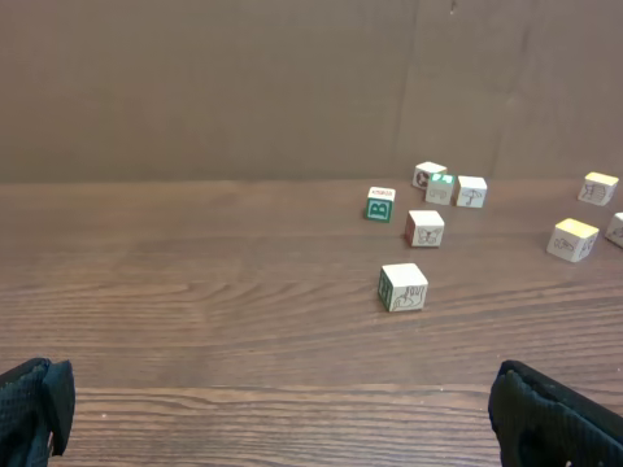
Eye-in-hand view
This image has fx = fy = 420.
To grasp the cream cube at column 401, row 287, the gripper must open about 40 millimeters.
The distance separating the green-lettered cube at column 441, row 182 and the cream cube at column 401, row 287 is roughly 240 millimeters.
